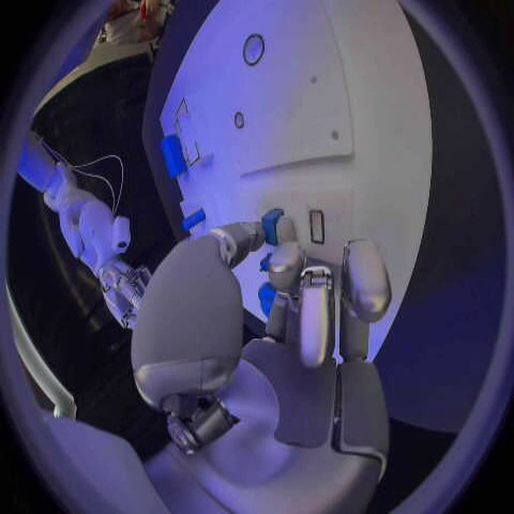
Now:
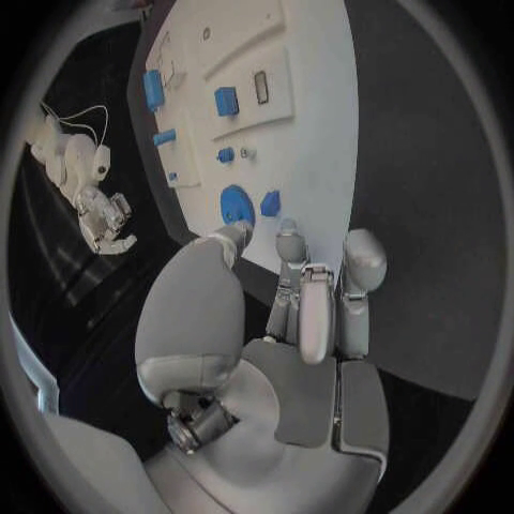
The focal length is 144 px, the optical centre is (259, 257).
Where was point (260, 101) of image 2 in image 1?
[314, 239]
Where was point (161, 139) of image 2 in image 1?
[190, 223]
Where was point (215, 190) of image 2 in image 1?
[252, 276]
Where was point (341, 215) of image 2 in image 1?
[376, 333]
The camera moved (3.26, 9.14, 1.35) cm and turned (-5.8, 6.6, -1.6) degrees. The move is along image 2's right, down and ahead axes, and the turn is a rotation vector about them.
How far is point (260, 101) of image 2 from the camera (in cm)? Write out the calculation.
Match in image 1: (314, 239)
Lens distortion: small
Corrected for the turn = (314, 239) rotated by (5.8, -6.6, 1.6) degrees = (297, 226)
Parallax in y = 226 - 101 = 125 px
Pixels from centre = 226 - 257 = -31 px
Depth = (focal length · move down - pixels from centre · move ahead) / parallax = (144 · 9.14 - (-31) · 1.35) / 125 = (1316.16 - (-41.85)) / 125 = 1358.01 / 125 = 10.9 cm
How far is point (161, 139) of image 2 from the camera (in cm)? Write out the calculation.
Match in image 1: (190, 223)
Lens distortion: too large to triangulate
Depth ≈ 17.6 cm
